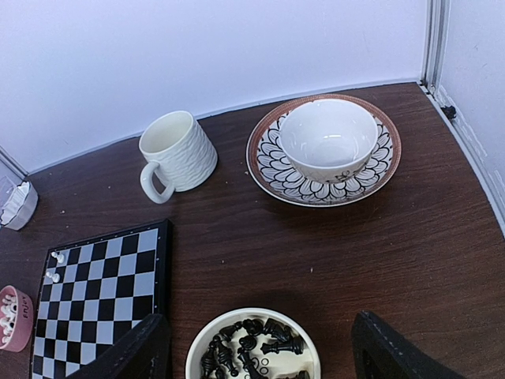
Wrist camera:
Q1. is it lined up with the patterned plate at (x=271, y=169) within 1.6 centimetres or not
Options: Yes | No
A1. No

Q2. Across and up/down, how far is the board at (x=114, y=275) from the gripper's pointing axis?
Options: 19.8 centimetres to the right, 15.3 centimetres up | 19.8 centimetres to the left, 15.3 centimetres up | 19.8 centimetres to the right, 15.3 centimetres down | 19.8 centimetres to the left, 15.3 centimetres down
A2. 19.8 centimetres to the left, 15.3 centimetres down

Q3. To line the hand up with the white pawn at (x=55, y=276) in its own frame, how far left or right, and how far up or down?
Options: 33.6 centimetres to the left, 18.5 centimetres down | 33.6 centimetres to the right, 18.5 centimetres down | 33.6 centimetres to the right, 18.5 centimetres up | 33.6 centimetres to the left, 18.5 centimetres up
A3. 33.6 centimetres to the left, 18.5 centimetres down

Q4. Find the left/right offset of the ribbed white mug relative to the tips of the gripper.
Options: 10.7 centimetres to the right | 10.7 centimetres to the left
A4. 10.7 centimetres to the left

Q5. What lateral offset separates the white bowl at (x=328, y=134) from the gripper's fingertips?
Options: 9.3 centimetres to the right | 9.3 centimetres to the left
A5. 9.3 centimetres to the right

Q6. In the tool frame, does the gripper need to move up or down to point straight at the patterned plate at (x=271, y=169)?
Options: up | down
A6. down

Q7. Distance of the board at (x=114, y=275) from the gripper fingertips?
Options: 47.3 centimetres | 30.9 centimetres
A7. 30.9 centimetres

